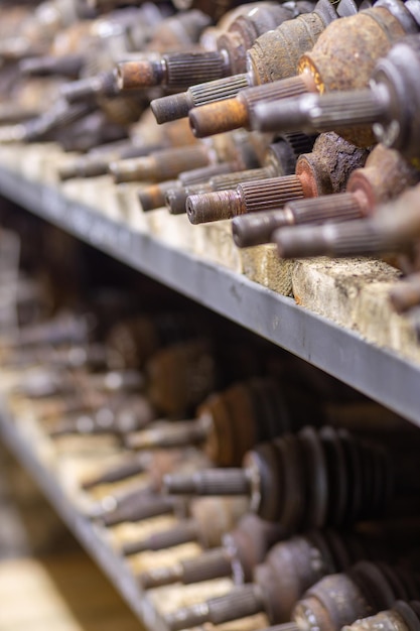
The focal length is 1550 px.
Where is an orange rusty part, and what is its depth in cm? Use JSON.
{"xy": [352, 49], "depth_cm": 151.0}
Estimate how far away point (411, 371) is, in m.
1.383
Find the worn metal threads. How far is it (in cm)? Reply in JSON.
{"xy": [328, 240], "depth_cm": 135.1}
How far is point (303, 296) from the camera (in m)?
1.622
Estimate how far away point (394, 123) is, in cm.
137.8
